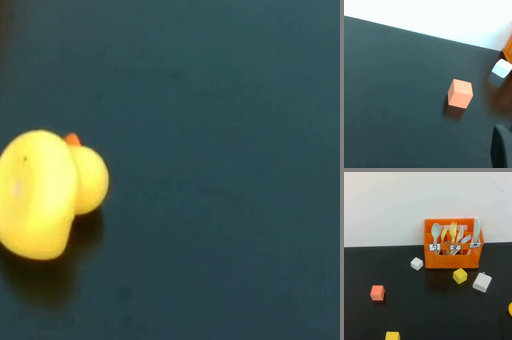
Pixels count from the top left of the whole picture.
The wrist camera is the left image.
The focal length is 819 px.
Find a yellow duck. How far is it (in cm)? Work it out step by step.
Location: (48, 193)
Edge pixels: (1, 242), (79, 141)
Apparent size = √((79 - 1)² + (242 - 141)²) = 128 px
Physical size ≈ 5.4 cm
Depth = focal length · physical size / apparent size = 819 · 5.4 / 128 = 34.6 cm
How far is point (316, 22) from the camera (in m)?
0.499
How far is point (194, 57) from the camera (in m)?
0.461
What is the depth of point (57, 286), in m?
0.340
